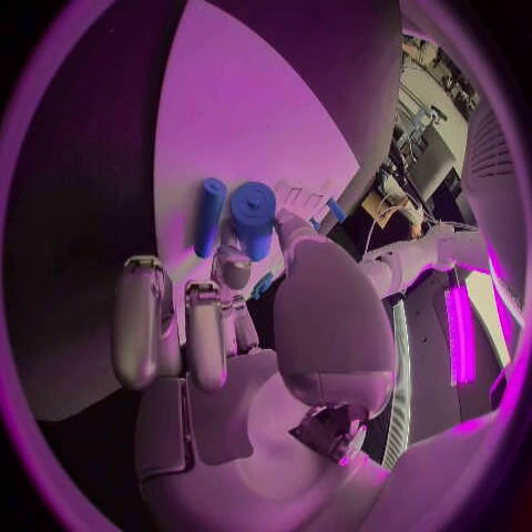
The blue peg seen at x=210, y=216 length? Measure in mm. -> 47
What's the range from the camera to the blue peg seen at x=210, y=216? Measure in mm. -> 86
